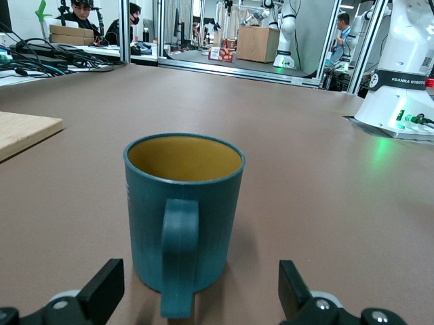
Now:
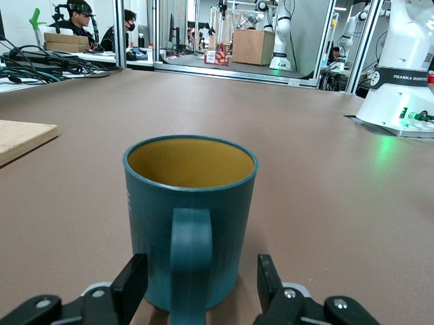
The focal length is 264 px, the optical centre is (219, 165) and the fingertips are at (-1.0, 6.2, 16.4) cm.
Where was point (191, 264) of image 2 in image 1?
[179, 249]
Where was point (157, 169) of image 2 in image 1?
[154, 164]
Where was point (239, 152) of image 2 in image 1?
[229, 150]
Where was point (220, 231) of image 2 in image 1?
[209, 220]
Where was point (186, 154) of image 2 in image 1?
[181, 150]
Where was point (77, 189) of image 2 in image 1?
[81, 180]
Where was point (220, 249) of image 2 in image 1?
[209, 237]
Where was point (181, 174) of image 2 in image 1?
[175, 169]
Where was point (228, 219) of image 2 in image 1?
[216, 210]
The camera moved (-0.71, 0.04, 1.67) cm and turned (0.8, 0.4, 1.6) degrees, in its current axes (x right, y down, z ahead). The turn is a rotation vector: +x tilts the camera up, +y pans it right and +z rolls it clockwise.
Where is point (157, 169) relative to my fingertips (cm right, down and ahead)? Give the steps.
Same point in image 1: (154, 164)
Lens distortion: small
With the camera's turn undone = (154, 164) rotated by (-0.8, -0.4, -1.6) degrees = (152, 170)
Shift in x = 152 - 157 = -5 px, too small to triangulate
Depth ≈ 19.1 cm
Right of the camera = (x - centre x) × depth / focal length = (157 - 219) × 19.1 / 264 = -4.5 cm
Down from the camera = (y - centre y) × depth / focal length = (169 - 165) × 19.1 / 264 = 0.3 cm
Offset = (right, down, depth) - fingertips = (-4.5, 0.3, 19.1) - (-1.0, 6.2, 16.4) = (-3.5, -5.9, 2.7) cm
Between the fingers? no
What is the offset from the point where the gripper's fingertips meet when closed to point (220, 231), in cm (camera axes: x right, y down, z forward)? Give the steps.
Same point in image 1: (209, 220)
Lens distortion: small
With the camera's turn undone = (209, 220) rotated by (-0.8, -0.4, -1.6) degrees = (209, 224)
Shift in x = 209 - 220 = -11 px
Pixels from centre = 209 - 219 = -10 px
Depth = (focal length × move right - pixels from centre × move ahead) / shift = (264 × (-0.71) - (-10) × 1.67) / (-11) = (-187.44 - (-16.7)) / (-11) = -170.74 / (-11) = 15.5 cm
Right of the camera = (x - centre x) × depth / focal length = (220 - 219) × 15.5 / 264 = 0.1 cm
Down from the camera = (y - centre y) × depth / focal length = (231 - 165) × 15.5 / 264 = 3.9 cm
Offset = (right, down, depth) - fingertips = (0.1, 3.9, 15.5) - (-1.0, 6.2, 16.4) = (1.1, -2.3, -0.9) cm
Between the fingers? no
